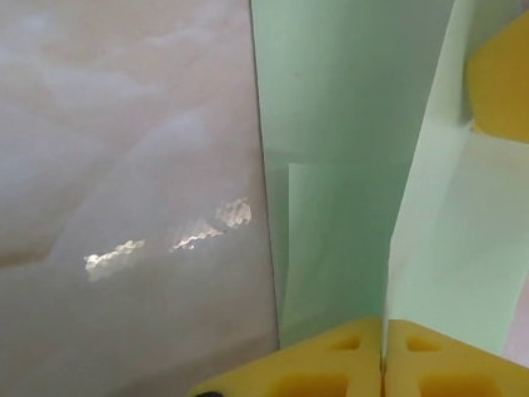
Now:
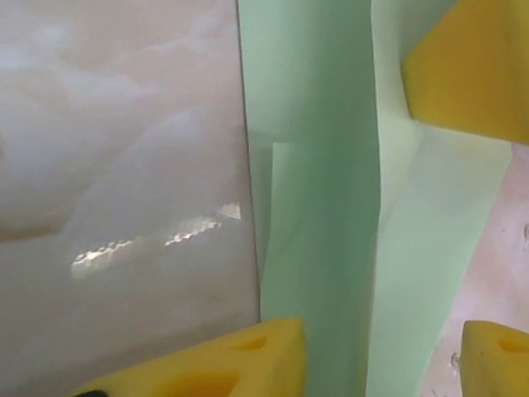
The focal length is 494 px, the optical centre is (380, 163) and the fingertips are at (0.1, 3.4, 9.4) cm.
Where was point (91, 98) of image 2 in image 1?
[82, 98]
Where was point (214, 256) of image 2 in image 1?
[227, 276]
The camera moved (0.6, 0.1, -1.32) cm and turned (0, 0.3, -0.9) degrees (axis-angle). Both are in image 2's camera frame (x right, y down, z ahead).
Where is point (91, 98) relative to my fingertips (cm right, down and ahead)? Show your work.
Match in image 1: (82, 98)
Lens distortion: small
With the camera's turn undone = (82, 98) rotated by (0, -0.3, 0.9) degrees = (80, 93)
Parallax in x = 80 - 91 = -11 px
Pixels from centre = 80 - 380 = -300 px
Depth = (focal length * move right - pixels from centre * move ahead) / parallax = (494 * 0.6 - (-300) * (-1.32)) / (-11) = (296.4 - 396) / (-11) = -99.6 / (-11) = 9.1 cm
Right of the camera = (x - centre x) * depth / focal length = (91 - 380) * 9.1 / 494 = -5.3 cm
Down from the camera = (y - centre y) * depth / focal length = (98 - 163) * 9.1 / 494 = -1.2 cm
From the fingertips = (right, down, depth) - fingertips = (-5.3, -1.2, 9.1) - (0.1, 3.4, 9.4) = (-5.4, -4.6, -0.3) cm
Would the fingertips close on that exact spot? no
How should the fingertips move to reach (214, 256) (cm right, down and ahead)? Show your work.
Match in image 1: (227, 276)
Lens distortion: small
With the camera's turn undone = (227, 276) rotated by (0, -0.3, 0.9) degrees = (222, 274)
Parallax in y = 274 - 256 = 18 px
Pixels from centre = 274 - 163 = 111 px
Depth = (focal length * move down - pixels from centre * move ahead) / parallax = (494 * 0.1 - 111 * (-1.32)) / 18 = (49.4 - (-146.52)) / 18 = 195.92 / 18 = 10.9 cm
Right of the camera = (x - centre x) * depth / focal length = (214 - 380) * 10.9 / 494 = -3.7 cm
Down from the camera = (y - centre y) * depth / focal length = (256 - 163) * 10.9 / 494 = 2.1 cm
From the fingertips = (right, down, depth) - fingertips = (-3.7, 2.1, 10.9) - (0.1, 3.4, 9.4) = (-3.8, -1.3, 1.5) cm
Would the fingertips close on that exact spot? no
